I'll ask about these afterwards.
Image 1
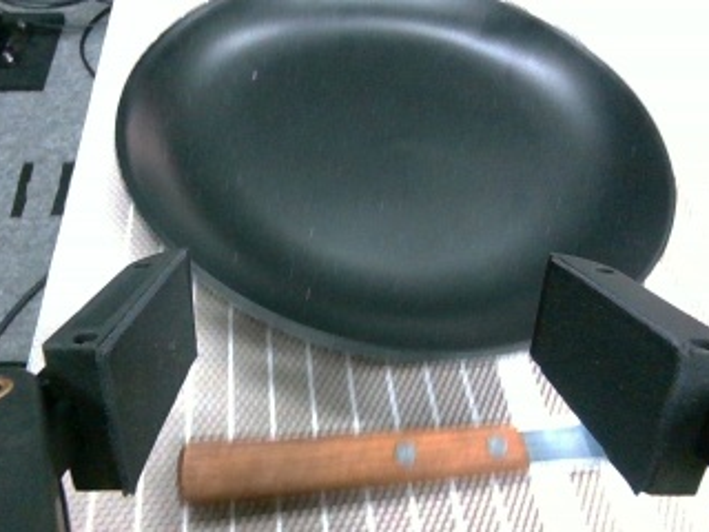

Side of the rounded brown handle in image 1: left.
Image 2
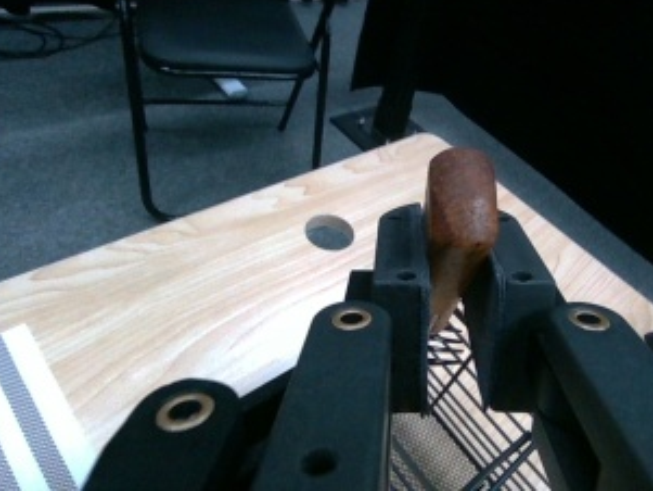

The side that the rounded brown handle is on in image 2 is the right.
